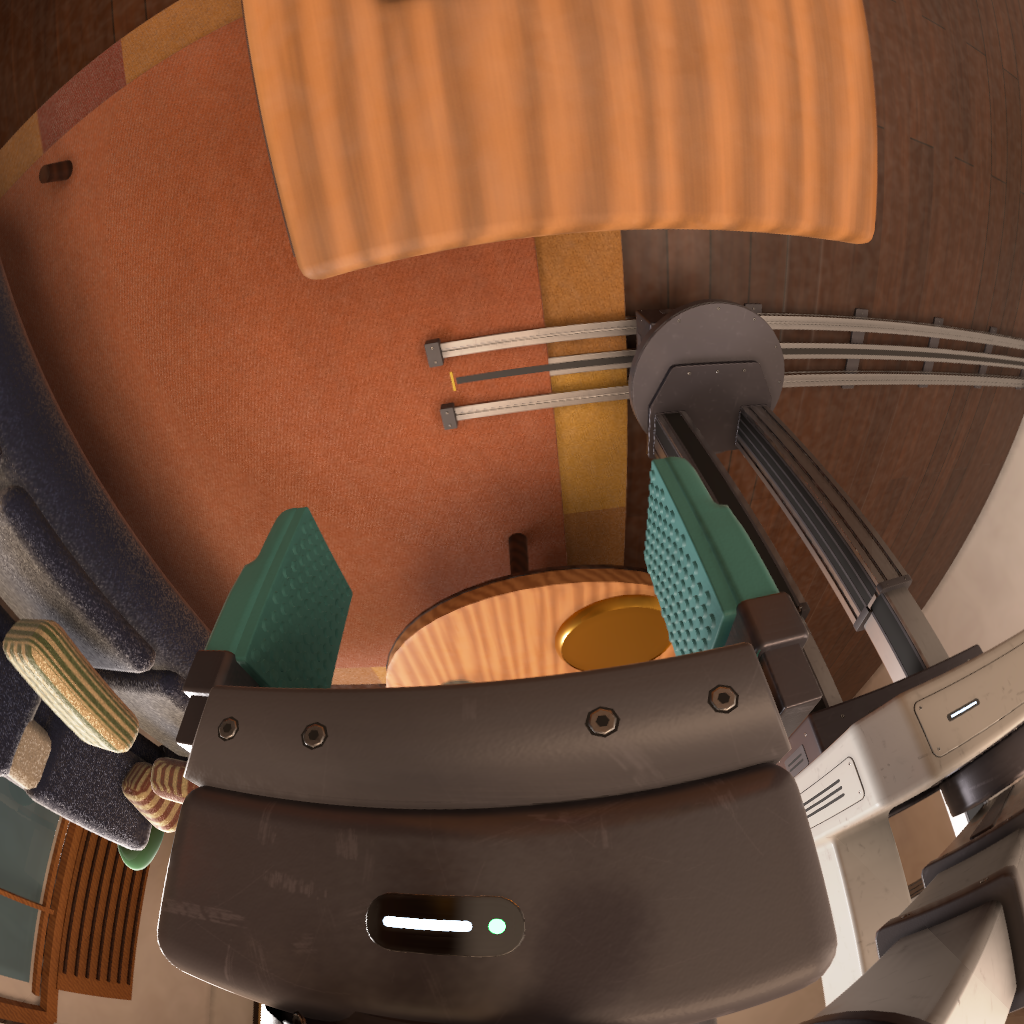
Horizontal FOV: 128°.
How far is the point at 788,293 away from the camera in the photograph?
1.099m

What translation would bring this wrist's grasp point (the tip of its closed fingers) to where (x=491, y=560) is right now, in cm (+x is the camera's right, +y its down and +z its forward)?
(-6.9, 17.5, 158.2)

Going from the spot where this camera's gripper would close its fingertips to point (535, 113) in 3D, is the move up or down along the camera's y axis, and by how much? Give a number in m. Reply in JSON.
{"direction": "up", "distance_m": 0.328}

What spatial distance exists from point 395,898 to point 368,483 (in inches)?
59.23

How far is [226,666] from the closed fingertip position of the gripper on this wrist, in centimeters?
7.7

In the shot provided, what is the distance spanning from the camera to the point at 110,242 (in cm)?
83.3

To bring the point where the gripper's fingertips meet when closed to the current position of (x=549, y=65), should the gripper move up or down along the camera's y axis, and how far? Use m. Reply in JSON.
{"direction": "up", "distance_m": 0.364}

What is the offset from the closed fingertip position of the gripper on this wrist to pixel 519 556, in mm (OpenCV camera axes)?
(33, 143, 1411)

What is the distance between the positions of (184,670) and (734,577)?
178.8 cm

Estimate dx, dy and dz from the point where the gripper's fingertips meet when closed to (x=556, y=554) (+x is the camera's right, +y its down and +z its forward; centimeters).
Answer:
(17.4, 15.2, 157.5)

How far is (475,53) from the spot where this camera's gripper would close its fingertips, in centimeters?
38.6

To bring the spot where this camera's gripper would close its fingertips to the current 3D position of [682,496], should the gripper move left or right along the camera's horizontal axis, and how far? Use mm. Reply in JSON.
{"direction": "right", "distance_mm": 48}

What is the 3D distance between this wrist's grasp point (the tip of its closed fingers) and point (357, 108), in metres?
0.379

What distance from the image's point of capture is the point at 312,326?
1116 millimetres

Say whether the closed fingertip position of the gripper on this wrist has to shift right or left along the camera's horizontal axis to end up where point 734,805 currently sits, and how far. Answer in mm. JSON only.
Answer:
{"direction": "right", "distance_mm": 36}

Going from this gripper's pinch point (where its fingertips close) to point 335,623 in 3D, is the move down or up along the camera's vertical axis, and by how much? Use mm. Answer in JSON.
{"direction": "down", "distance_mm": 27}

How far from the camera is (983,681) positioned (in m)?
0.250

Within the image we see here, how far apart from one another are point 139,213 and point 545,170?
4.379ft

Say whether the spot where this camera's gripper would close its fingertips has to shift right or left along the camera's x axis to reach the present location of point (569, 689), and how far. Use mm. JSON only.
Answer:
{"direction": "right", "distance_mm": 16}

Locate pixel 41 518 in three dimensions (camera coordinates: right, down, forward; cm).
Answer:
(-128.0, 1.8, 77.9)
